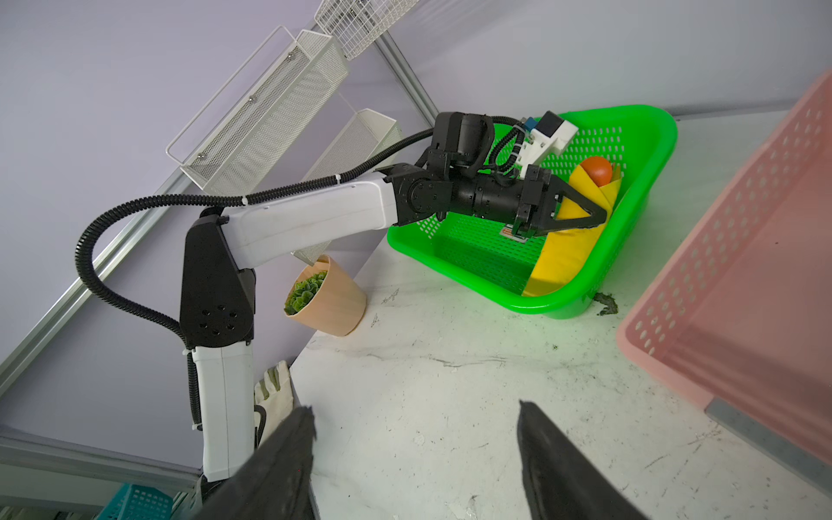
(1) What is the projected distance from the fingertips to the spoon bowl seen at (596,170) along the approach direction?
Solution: 302 millimeters
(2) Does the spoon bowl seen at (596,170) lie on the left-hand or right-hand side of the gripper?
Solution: right
